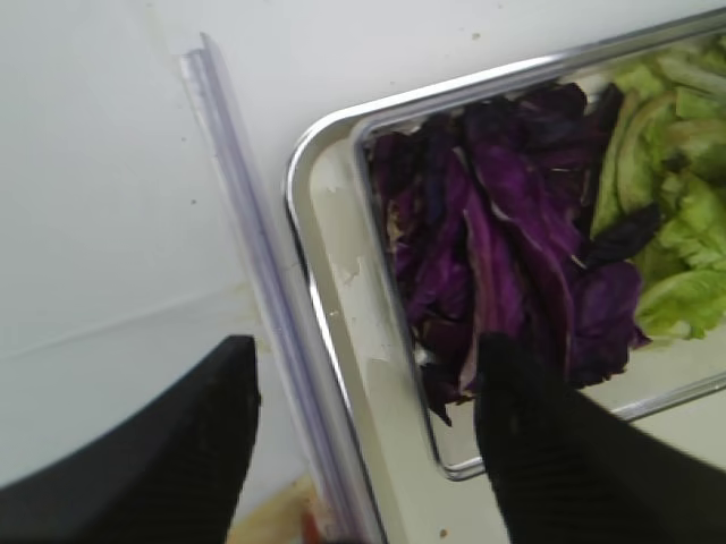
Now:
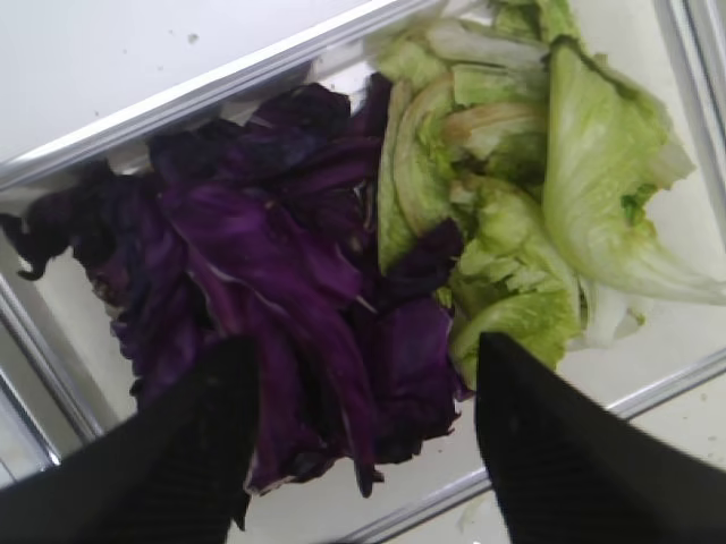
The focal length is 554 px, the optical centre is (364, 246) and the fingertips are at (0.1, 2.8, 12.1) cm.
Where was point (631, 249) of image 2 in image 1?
out of view
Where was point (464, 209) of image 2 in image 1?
[667, 196]
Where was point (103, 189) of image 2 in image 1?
[433, 136]
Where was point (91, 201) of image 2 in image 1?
[420, 143]
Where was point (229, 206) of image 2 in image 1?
[509, 165]
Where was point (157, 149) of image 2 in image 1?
[469, 113]
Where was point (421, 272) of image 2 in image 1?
[624, 241]
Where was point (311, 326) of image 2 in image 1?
[550, 265]
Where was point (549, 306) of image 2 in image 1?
[720, 281]
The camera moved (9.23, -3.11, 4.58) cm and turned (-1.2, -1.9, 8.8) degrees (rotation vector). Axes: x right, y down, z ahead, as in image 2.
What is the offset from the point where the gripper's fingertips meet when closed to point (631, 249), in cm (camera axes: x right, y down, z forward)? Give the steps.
Match in image 1: out of view, so can't triangulate
Depth by eye ≈ 17.1 cm
Right of the camera = (x − centre x) × depth ÷ focal length = (631 − 364) × 17.1 ÷ 554 = 8.2 cm
Down from the camera = (y − centre y) × depth ÷ focal length = (249 − 246) × 17.1 ÷ 554 = 0.1 cm
Offset = (right, down, depth) − fingertips = (8.2, 0.1, 17.1) − (0.1, 2.8, 12.1) = (8.1, -2.7, 5.0) cm
Would closing now pinch that exact spot? no
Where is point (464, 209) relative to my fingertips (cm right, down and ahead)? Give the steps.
Match in image 1: (667, 196)
Lens distortion: small
Corrected for the turn = (667, 196) rotated by (1.2, 1.9, -8.8) degrees = (680, 135)
Disparity in x = 680 − 464 = 216 px
Pixels from centre = 680 − 364 = 316 px
Depth = (focal length × move right − pixels from centre × move ahead) ÷ disparity = (554 × 9.23 − 316 × 4.58) ÷ 216 = (5113.42 − 1447.28) ÷ 216 = 3666.14 ÷ 216 = 17.0 cm
Right of the camera = (x − centre x) × depth ÷ focal length = (464 − 364) × 17.0 ÷ 554 = 3.1 cm
Down from the camera = (y − centre y) × depth ÷ focal length = (209 − 246) × 17.0 ÷ 554 = -1.1 cm
Offset = (right, down, depth) − fingertips = (3.1, -1.1, 17.0) − (0.1, 2.8, 12.1) = (3.0, -3.9, 4.9) cm
Would closing now pinch that exact spot? no
